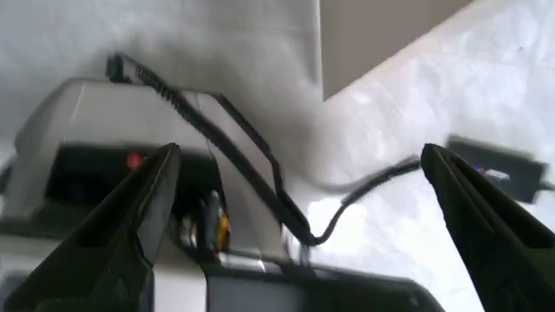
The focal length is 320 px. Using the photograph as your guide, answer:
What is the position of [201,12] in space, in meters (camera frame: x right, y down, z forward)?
(-0.173, -0.327, 0.729)

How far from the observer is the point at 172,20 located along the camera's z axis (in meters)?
0.73

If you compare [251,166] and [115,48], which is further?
[115,48]

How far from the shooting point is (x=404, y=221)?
784mm

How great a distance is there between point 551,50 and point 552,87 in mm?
85

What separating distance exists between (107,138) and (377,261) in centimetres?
67.2

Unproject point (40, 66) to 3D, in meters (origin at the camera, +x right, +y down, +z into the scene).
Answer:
(-0.568, -0.214, 0.767)

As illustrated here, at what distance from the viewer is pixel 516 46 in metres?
0.72

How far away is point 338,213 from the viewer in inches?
31.06

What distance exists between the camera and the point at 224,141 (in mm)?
514

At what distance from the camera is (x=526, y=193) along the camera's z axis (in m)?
0.76

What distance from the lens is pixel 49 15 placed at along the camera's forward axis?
75.3 cm

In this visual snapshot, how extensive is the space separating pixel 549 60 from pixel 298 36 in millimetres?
584

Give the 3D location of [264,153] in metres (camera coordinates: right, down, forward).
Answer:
(-0.021, -0.005, 0.536)

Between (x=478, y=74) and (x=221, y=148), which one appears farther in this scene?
(x=478, y=74)

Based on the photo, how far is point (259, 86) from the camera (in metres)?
0.74

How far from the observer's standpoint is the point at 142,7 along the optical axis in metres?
0.74

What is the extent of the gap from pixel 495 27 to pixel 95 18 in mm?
921

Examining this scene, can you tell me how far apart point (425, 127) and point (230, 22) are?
51.1 cm

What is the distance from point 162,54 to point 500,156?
0.83 m

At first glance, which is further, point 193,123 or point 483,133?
point 483,133
